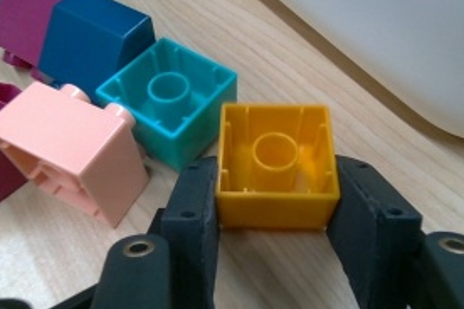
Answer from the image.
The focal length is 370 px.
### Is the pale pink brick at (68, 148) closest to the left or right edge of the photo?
Left

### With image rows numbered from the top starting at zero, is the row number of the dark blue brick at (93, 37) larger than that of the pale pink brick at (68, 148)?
No

